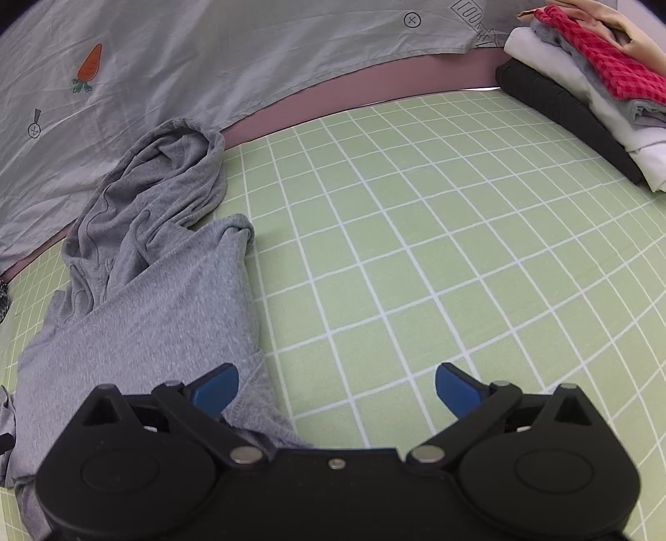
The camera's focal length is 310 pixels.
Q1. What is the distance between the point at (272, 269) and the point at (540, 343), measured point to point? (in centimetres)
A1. 20.6 centimetres.

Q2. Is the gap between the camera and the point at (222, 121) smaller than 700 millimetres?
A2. Yes.

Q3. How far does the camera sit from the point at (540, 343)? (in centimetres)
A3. 17.4 centimetres.

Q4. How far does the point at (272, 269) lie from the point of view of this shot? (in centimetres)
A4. 24.3 centimetres.

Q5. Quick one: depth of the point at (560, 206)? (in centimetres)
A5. 23.7 centimetres.

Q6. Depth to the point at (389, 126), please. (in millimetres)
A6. 345 millimetres.

